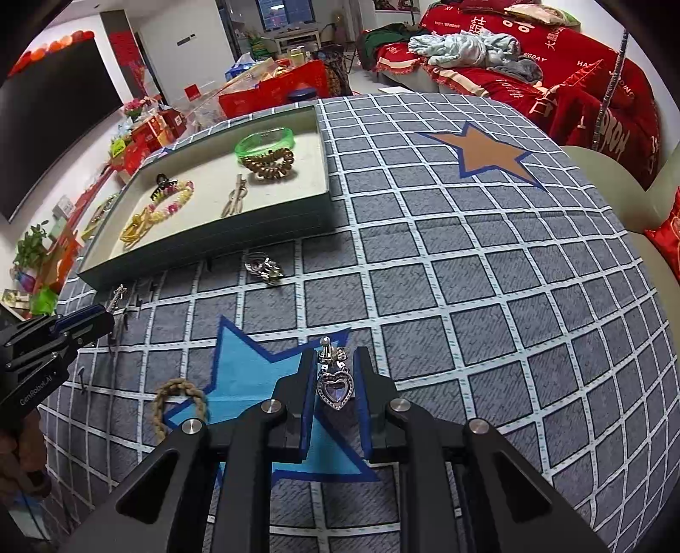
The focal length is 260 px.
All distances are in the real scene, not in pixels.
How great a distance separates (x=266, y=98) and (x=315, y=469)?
0.795 metres

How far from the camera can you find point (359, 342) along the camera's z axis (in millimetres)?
145

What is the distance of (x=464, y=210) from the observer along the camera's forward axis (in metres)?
0.187

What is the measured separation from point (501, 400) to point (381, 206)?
0.163 meters

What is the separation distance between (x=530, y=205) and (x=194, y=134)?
0.551 m

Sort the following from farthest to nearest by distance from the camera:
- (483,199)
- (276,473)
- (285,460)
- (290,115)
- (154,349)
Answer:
1. (290,115)
2. (483,199)
3. (154,349)
4. (276,473)
5. (285,460)

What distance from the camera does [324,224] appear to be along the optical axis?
18.6cm

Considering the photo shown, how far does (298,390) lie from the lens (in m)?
0.085

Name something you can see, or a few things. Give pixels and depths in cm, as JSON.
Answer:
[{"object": "tray", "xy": [213, 251], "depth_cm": 19.3}, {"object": "heart-shaped purple gem clip", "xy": [335, 383], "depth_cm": 12.0}]

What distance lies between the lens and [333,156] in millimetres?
252

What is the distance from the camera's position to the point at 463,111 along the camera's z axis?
0.986 ft

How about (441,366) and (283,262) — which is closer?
(441,366)

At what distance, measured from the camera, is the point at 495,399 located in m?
0.114

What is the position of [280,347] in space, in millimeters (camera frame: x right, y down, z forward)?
(-31, 33, 151)

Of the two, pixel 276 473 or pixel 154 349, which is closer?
pixel 276 473

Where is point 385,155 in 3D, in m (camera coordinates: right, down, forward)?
(0.054, -0.139, 0.241)

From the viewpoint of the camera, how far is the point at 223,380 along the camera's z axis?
144 mm

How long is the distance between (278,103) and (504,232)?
718 millimetres
